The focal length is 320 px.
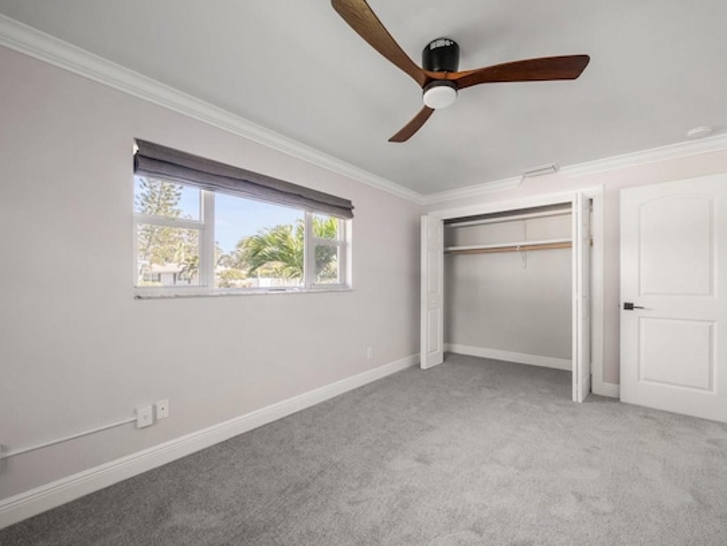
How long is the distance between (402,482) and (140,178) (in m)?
2.50

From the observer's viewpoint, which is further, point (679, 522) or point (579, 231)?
point (579, 231)

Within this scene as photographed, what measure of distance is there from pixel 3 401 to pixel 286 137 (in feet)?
7.93

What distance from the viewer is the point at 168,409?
2.19 m

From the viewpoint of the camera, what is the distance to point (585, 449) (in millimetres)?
2119

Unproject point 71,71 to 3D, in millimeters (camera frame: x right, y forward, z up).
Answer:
(-1592, 1874, 1104)

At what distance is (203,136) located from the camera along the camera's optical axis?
2.40 meters

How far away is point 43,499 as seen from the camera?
1.75m

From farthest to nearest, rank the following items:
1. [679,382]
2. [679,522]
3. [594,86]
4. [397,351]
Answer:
[397,351]
[679,382]
[594,86]
[679,522]

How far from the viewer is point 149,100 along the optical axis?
2148 mm

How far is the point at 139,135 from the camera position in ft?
6.90

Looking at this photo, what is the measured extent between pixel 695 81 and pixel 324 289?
10.2ft

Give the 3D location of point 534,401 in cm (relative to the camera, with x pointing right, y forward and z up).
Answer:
(165, 299, -123)

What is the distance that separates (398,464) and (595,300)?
264 centimetres

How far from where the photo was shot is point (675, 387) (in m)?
2.66

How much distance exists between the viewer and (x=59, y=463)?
1813 millimetres

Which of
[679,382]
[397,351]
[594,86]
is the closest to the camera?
[594,86]

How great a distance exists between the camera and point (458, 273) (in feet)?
16.5

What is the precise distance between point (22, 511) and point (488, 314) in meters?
4.68

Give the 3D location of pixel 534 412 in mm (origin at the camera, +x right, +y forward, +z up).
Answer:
(1516, 2750, -1228)

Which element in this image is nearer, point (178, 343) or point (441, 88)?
point (441, 88)

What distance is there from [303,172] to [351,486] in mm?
2539

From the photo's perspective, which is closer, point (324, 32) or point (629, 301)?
point (324, 32)
